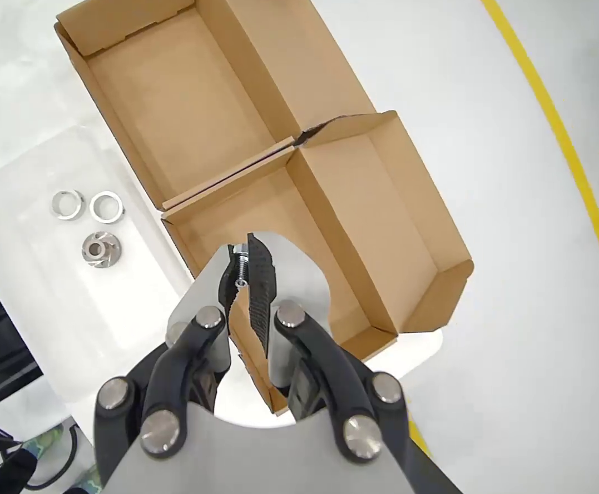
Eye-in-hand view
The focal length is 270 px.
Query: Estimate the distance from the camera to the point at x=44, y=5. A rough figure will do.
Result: Approx. 1 ft.
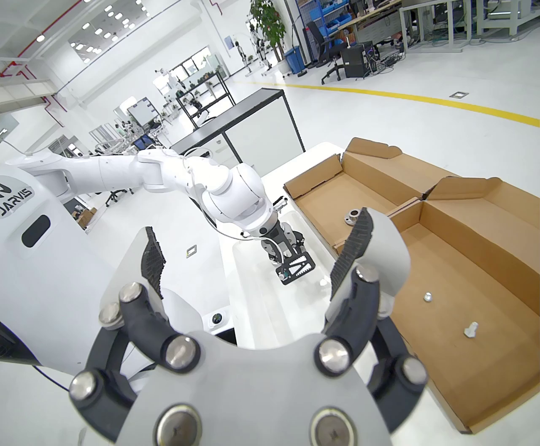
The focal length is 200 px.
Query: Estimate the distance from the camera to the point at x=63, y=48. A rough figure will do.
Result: Approx. 14 ft.
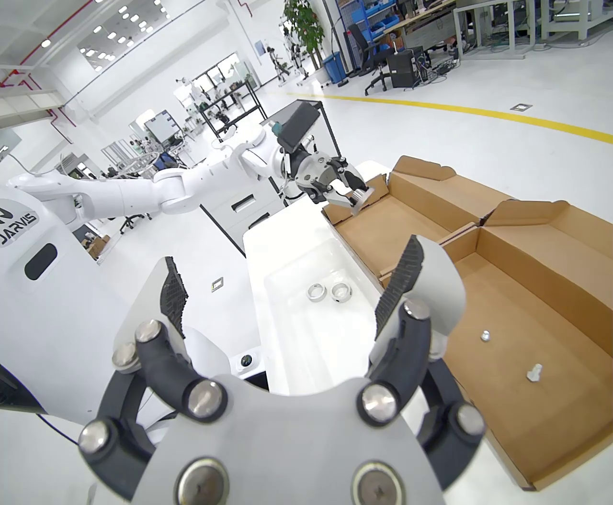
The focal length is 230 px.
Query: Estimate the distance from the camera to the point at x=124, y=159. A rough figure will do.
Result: Approx. 17 ft.
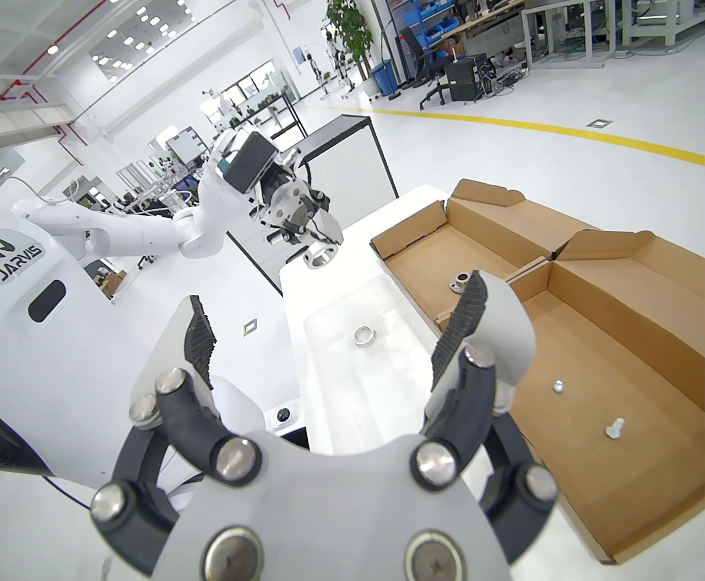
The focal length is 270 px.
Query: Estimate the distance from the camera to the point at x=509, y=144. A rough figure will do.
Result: Approx. 7 ft.
